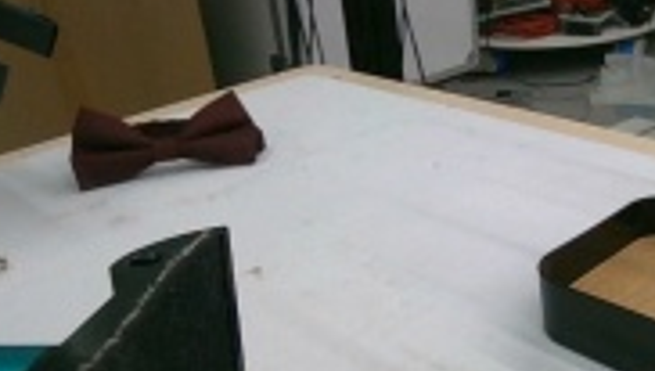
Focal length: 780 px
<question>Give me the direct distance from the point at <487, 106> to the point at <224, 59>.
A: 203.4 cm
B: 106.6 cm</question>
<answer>A</answer>
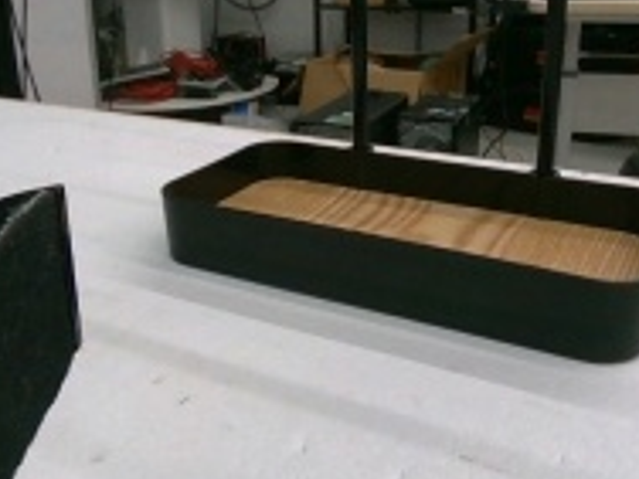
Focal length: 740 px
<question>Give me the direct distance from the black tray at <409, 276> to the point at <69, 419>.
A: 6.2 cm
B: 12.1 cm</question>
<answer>B</answer>
